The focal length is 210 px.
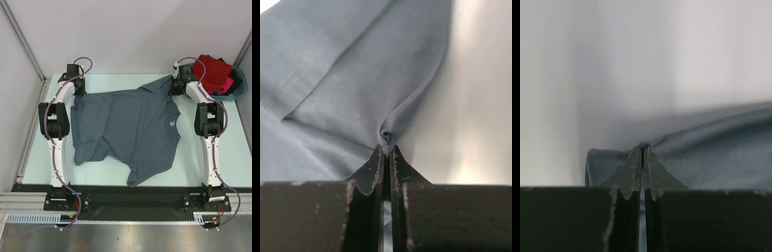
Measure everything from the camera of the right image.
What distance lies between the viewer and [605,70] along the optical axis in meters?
0.16

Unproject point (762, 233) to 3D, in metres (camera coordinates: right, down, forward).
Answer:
(0.017, 0.016, 0.030)

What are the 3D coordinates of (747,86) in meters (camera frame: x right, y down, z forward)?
(0.084, -0.033, 0.169)

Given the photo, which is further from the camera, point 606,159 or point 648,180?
point 606,159

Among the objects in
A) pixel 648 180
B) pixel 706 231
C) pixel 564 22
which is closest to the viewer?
pixel 706 231

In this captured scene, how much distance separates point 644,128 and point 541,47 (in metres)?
0.10

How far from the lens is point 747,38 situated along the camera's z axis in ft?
0.53

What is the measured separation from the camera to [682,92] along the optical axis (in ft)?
0.55

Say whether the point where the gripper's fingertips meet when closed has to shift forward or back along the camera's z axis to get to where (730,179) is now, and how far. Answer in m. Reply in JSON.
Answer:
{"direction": "forward", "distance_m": 0.030}

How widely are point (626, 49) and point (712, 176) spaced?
129 mm

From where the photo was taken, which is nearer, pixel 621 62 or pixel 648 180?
pixel 648 180

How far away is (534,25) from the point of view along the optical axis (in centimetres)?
15.6

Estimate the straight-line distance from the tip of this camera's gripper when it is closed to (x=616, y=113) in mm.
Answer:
42

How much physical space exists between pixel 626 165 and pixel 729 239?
8.0cm

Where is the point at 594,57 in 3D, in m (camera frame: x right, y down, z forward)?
(-0.041, -0.054, 0.162)

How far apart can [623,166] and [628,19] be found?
0.12 metres

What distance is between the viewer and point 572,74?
164 millimetres

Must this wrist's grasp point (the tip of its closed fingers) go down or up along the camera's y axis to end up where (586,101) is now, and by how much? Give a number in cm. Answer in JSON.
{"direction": "up", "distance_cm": 3.8}

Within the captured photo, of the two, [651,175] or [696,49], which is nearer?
[651,175]

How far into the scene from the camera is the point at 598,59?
0.16 meters

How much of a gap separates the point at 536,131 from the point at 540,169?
1.35 inches

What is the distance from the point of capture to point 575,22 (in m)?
0.16

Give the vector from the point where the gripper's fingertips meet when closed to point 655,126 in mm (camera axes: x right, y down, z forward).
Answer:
(11, -19, 23)

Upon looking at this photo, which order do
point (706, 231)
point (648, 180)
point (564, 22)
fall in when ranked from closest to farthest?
1. point (706, 231)
2. point (648, 180)
3. point (564, 22)

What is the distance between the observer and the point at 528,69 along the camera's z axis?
0.16m

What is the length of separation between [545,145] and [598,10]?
0.385 ft

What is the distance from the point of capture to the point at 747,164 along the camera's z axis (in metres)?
0.18
